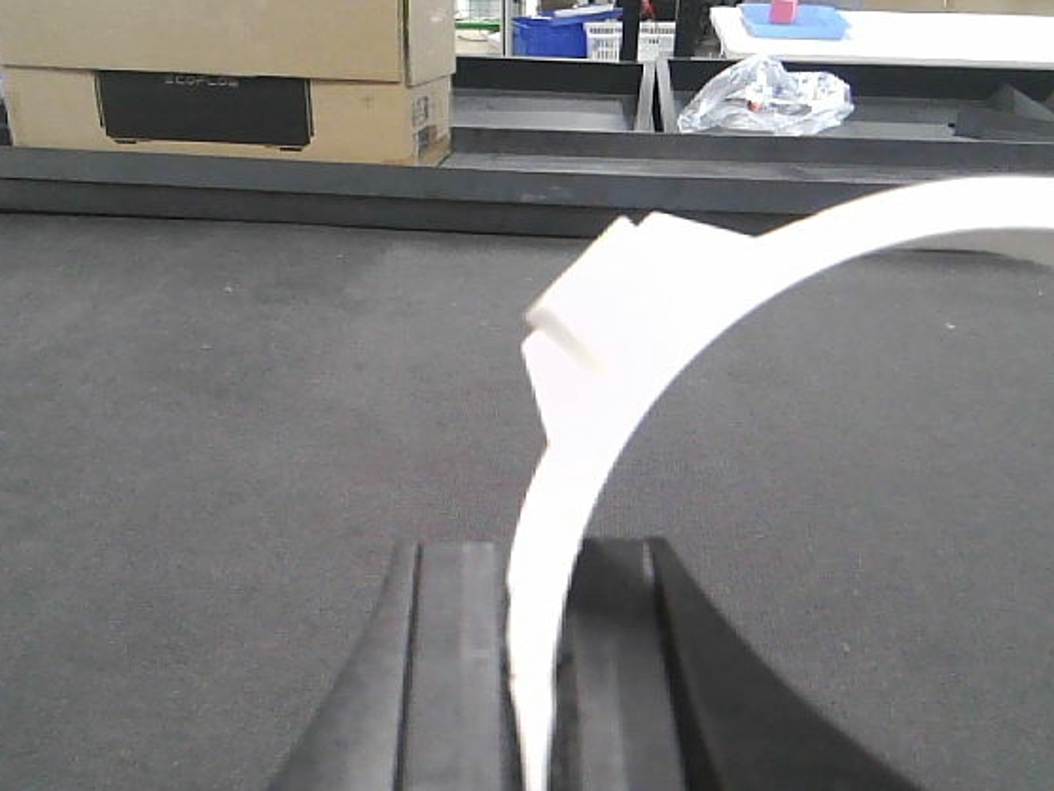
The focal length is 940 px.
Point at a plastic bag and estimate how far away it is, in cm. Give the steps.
Position in the image: (759, 97)
Opposite edges: (698, 93), (851, 99)
Apparent size = sqrt((851 - 698)**2 + (99 - 93)**2) = 153 px
Physical size ~ 28.0 cm
Depth = focal length * physical size / apparent size = 940 * 28.0 / 153 = 172.0 cm
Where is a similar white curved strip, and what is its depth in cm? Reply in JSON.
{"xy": [837, 237], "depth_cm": 11.6}
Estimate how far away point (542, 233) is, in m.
1.066
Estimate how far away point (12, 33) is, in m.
1.044
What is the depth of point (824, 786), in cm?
7.0
